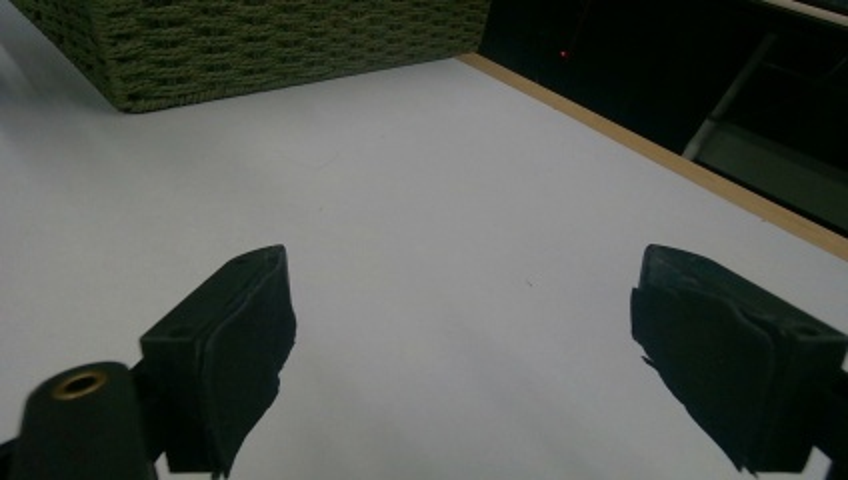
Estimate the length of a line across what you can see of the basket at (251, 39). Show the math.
Real size ≈ 33.0 cm
Edge pixels: (67, 57), (449, 57)
Size in pixels = 449 - 67 = 382 px
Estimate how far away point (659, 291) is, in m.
0.086
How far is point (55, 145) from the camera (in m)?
0.240
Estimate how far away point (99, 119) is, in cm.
26.6
